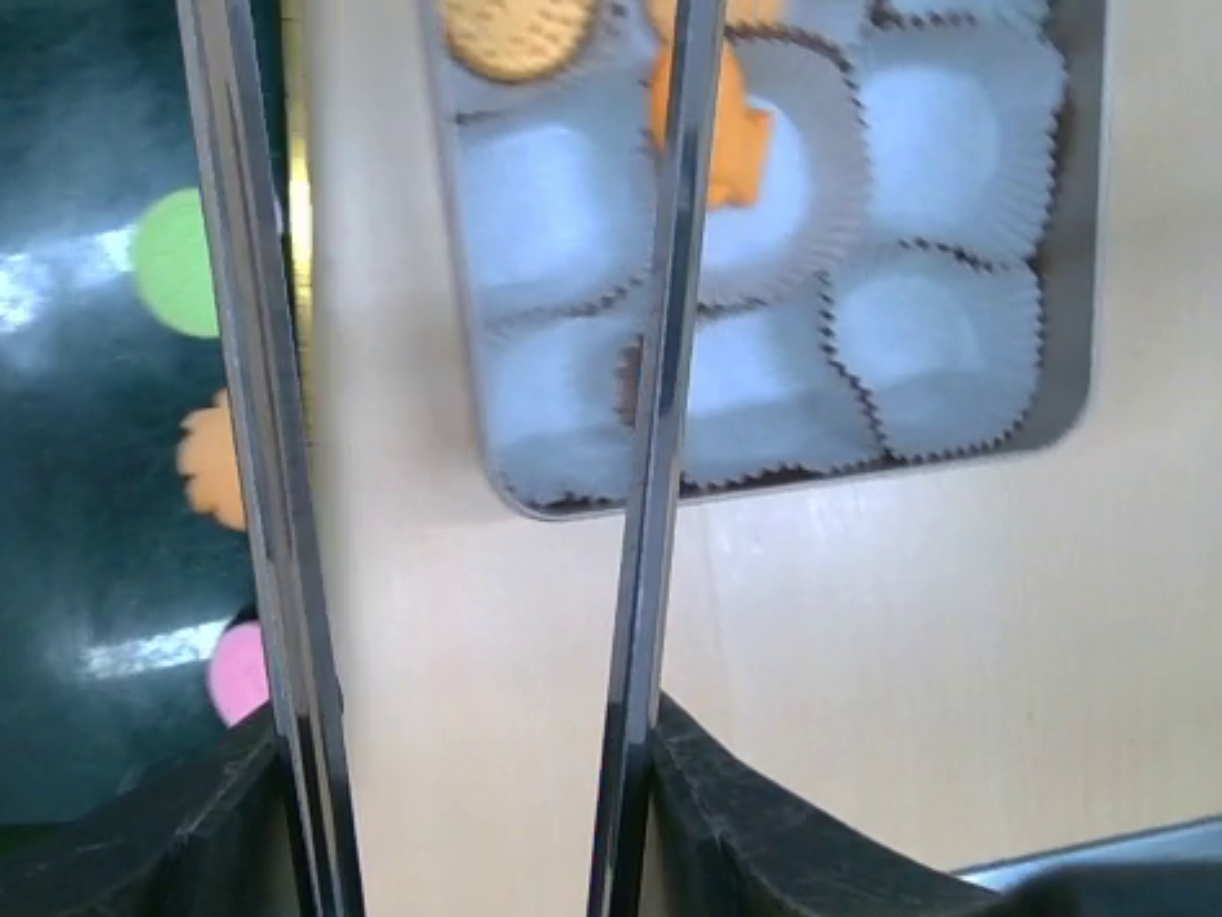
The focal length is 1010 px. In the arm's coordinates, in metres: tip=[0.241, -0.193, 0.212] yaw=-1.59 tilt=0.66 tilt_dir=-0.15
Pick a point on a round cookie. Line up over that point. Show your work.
Round cookie: at (517, 11)
Spot straight below the gripper: (439, 498)
Gap right in the image: about 0.025 m
Gap up in the image: about 0.144 m
Image right, in the arm's axes = (cos(yaw), sin(yaw)) = (cos(-1.59), sin(-1.59)) = (-0.019, -1.000)
Image up, in the arm's axes = (-sin(yaw), cos(yaw)) = (1.000, -0.019)
Move = gap right * image right + gap up * image up = 0.025 * (-0.019, -1.000) + 0.144 * (1.000, -0.019) = (0.144, -0.028) m
Target = tip + move = (0.241, -0.193) + (0.144, -0.028) = (0.385, -0.221) m
Length of the move = sqrt(0.144^2 + (-0.028)^2) = 0.147 m
Lined up already (within 0.02 m)? 0.147 >= 0.02, so no
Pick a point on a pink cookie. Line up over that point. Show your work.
Pink cookie: at (236, 675)
Spot straight below the gripper: (439, 498)
Gap right in the image: about -0.070 m
Gap up in the image: about -0.055 m
Image right, in the arm's axes = (cos(yaw), sin(yaw)) = (cos(-1.59), sin(-1.59)) = (-0.019, -1.000)
Image up, in the arm's axes = (-sin(yaw), cos(yaw)) = (1.000, -0.019)
Move = gap right * image right + gap up * image up = -0.070 * (-0.019, -1.000) + (-0.055) * (1.000, -0.019) = (-0.054, 0.071) m
Target = tip + move = (0.241, -0.193) + (-0.054, 0.071) = (0.187, -0.122) m
Length of the move = sqrt((-0.054)^2 + 0.071^2) = 0.089 m
Lined up already (within 0.02 m)? 0.089 >= 0.02, so no
